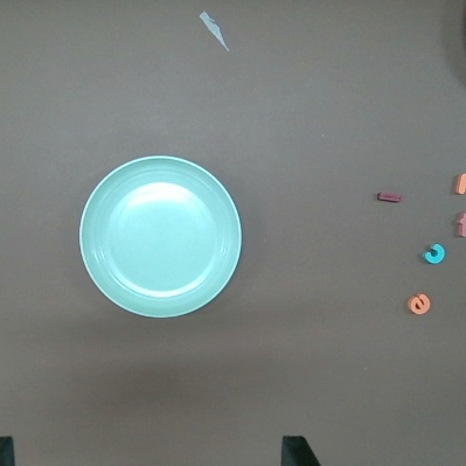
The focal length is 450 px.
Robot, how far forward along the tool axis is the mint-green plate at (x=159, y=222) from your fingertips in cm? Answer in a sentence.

For the fingertips to be even with the mint-green plate, the arm must advance 41.6 centimetres.

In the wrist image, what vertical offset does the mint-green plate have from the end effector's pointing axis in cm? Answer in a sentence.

The TCP, moving up or down in the tool frame to center on the mint-green plate, needs to go 9.2 centimetres up.

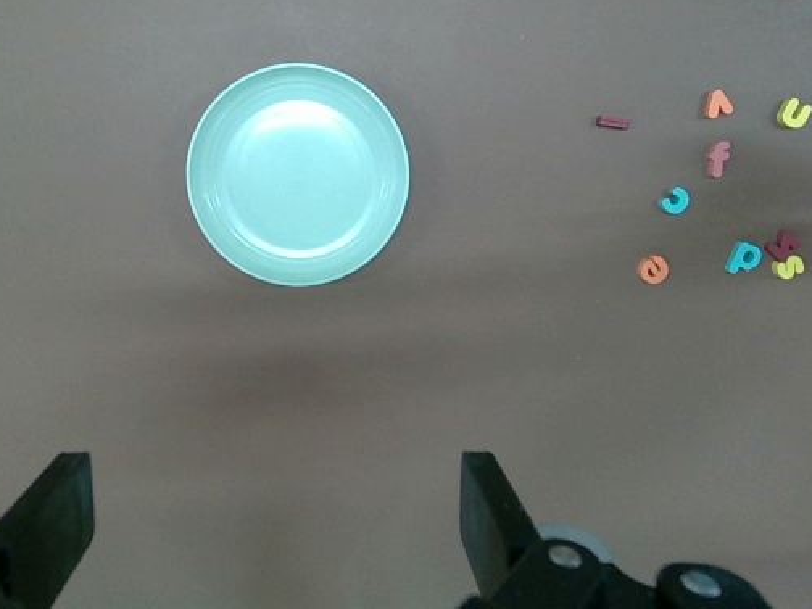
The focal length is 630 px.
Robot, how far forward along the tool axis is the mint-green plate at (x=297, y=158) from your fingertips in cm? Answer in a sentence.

For the fingertips to be even with the mint-green plate, the arm must advance 41.7 centimetres.

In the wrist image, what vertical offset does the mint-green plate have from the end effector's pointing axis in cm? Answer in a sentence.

The TCP, moving up or down in the tool frame to center on the mint-green plate, needs to go 9.1 centimetres up.

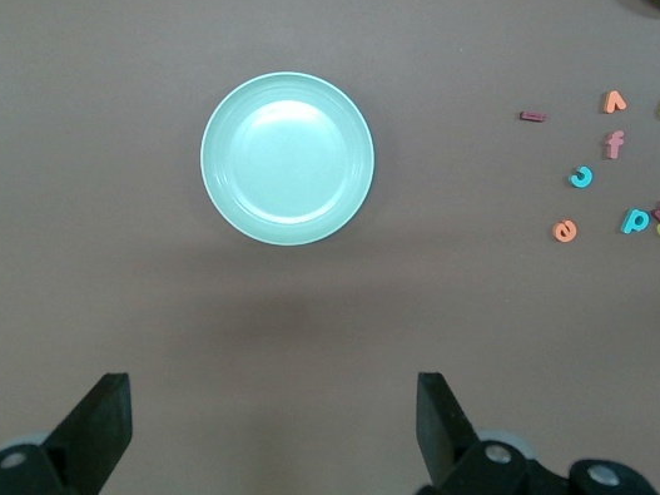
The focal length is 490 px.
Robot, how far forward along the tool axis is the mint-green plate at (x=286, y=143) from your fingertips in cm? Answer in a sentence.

For the fingertips to be even with the mint-green plate, the arm must advance 41.5 centimetres.

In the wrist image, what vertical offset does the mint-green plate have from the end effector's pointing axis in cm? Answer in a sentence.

The TCP, moving up or down in the tool frame to center on the mint-green plate, needs to go 9.2 centimetres up.

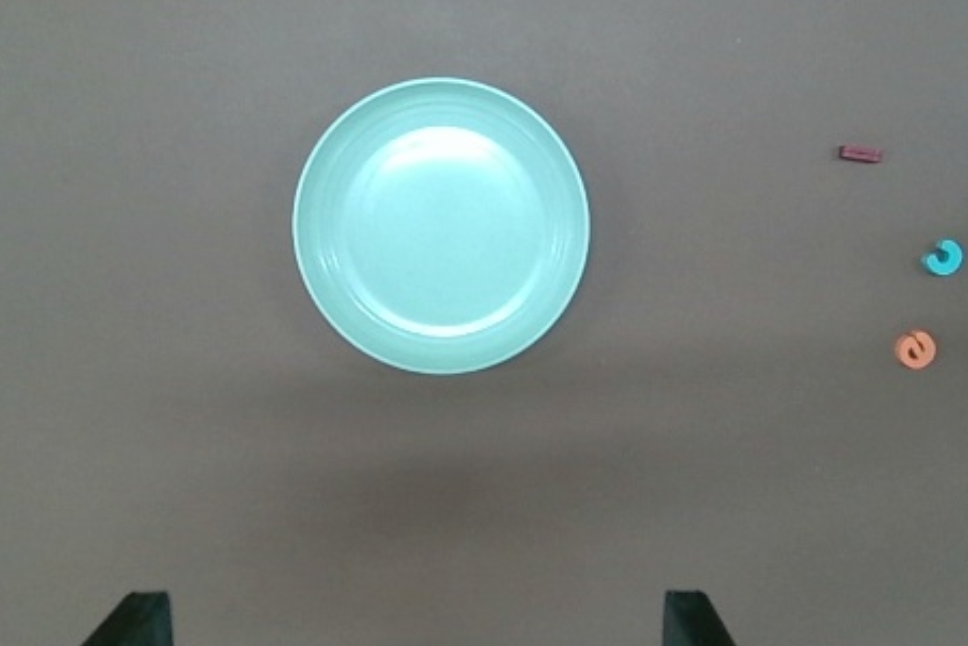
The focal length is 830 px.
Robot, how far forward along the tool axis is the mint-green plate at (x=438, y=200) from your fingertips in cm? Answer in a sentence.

For the fingertips to be even with the mint-green plate, the arm must advance 41.7 centimetres.

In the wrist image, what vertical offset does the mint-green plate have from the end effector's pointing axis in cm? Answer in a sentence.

The TCP, moving up or down in the tool frame to center on the mint-green plate, needs to go 9.1 centimetres up.

